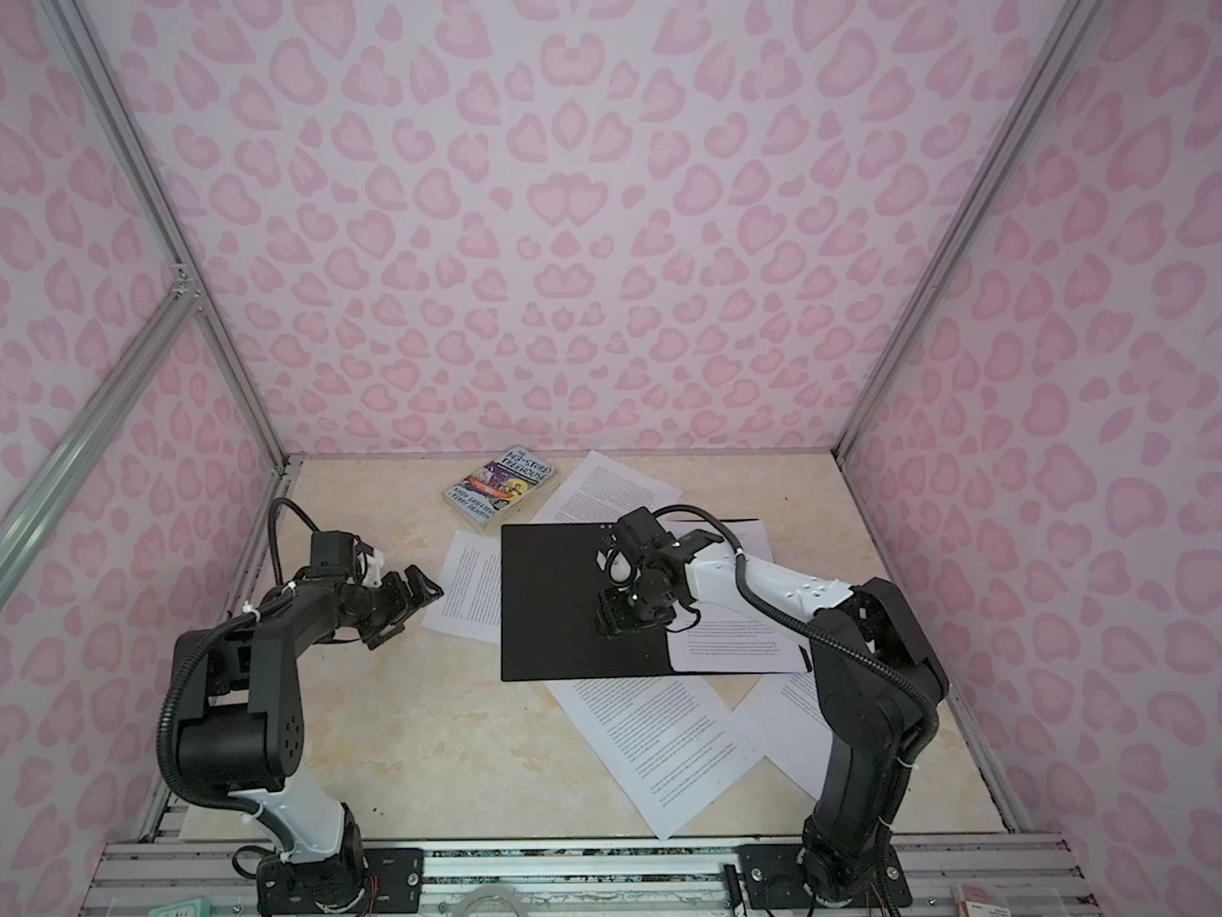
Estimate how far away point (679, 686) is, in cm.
91.3
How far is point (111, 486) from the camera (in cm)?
80.7
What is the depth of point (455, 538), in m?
1.100
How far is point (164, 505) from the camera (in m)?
0.918
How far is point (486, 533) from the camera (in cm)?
109.4
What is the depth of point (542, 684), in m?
0.919
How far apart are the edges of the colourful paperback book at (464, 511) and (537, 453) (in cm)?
19.6
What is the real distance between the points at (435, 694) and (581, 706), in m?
0.225
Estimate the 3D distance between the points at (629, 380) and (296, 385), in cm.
64.0
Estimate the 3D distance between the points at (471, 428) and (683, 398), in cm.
43.2
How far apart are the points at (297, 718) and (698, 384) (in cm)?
92.4
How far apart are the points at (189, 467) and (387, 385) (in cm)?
37.1
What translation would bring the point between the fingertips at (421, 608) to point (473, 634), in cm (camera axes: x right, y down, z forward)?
8.2, 4.5, 1.5
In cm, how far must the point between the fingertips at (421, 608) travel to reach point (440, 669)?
10.1
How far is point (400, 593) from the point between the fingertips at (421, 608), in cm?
11.1
